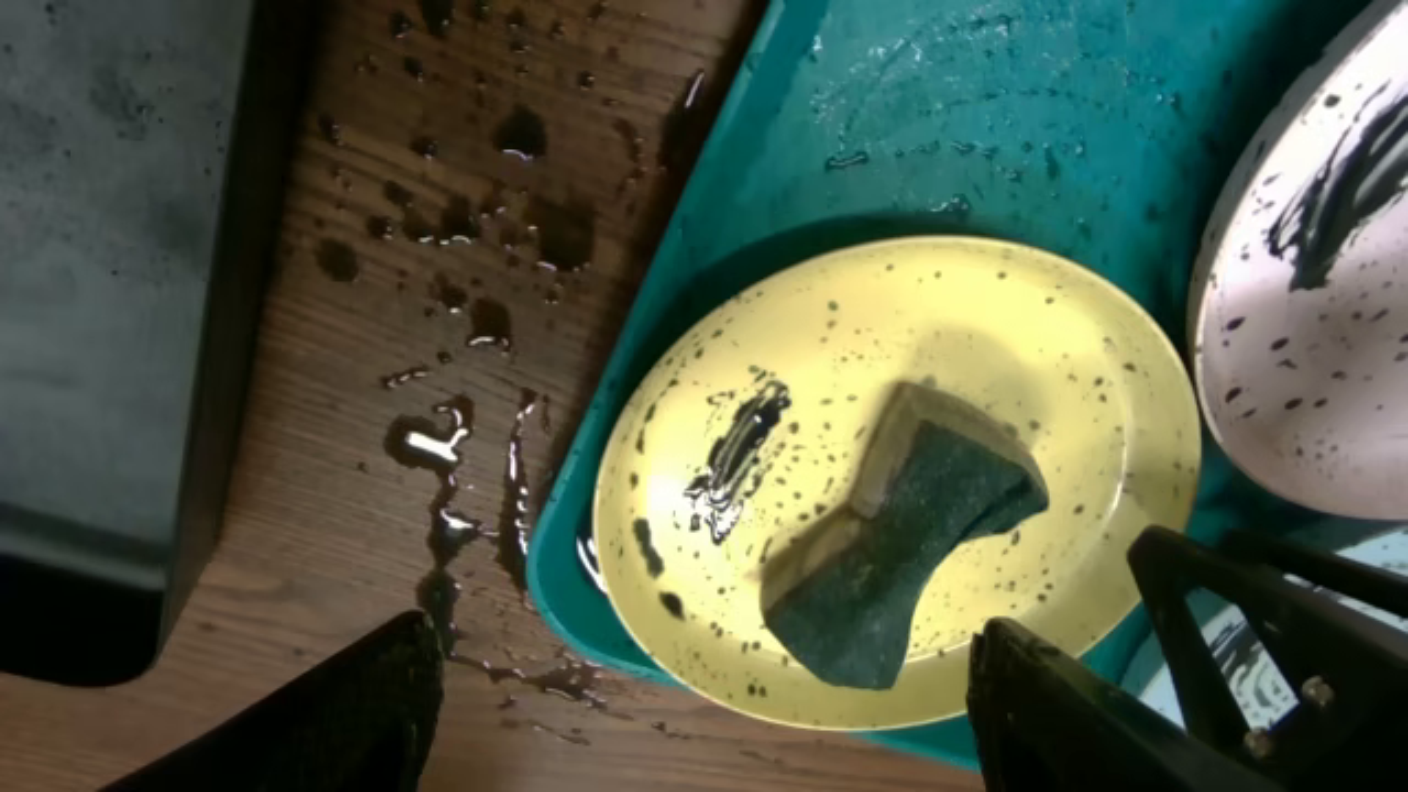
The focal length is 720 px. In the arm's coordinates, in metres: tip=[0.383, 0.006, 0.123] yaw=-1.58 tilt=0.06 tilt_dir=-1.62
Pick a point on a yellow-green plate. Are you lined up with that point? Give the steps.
Yellow-green plate: pixel (975, 317)
Spot straight below the gripper: (680, 341)
Error right in the picture ≈ 0.084 m
Error up in the picture ≈ 0.003 m
Picture right, in the arm's axes = (cos(yaw), sin(yaw)) = (cos(-1.58), sin(-1.58)) = (-0.009, -1.000)
Picture up, in the arm's axes = (-sin(yaw), cos(yaw)) = (1.000, -0.009)
Move = error right × picture right + error up × picture up = 0.084 × (-0.009, -1.000) + 0.003 × (1.000, -0.009) = (0.002, -0.084) m
New position = tip + move = (0.383, 0.006) + (0.002, -0.084) = (0.385, -0.078) m
Length of the move = √(0.002² + (-0.084)²) = 0.084 m
Lined up (within 0.02 m)? 0.084 ≥ 0.02, so no
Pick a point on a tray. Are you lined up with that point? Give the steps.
Tray: pixel (1039, 122)
Spot straight below the gripper: (680, 341)
Error right in the picture ≈ 0.093 m
Error up in the picture ≈ 0.056 m
Picture right, in the arm's axes = (cos(yaw), sin(yaw)) = (cos(-1.58), sin(-1.58)) = (-0.009, -1.000)
Picture up, in the arm's axes = (-sin(yaw), cos(yaw)) = (1.000, -0.009)
Move = error right × picture right + error up × picture up = 0.093 × (-0.009, -1.000) + 0.056 × (1.000, -0.009) = (0.055, -0.094) m
New position = tip + move = (0.383, 0.006) + (0.055, -0.094) = (0.438, -0.088) m
Length of the move = √(0.055² + (-0.094)²) = 0.109 m
Lined up (within 0.02 m)? 0.109 ≥ 0.02, so no
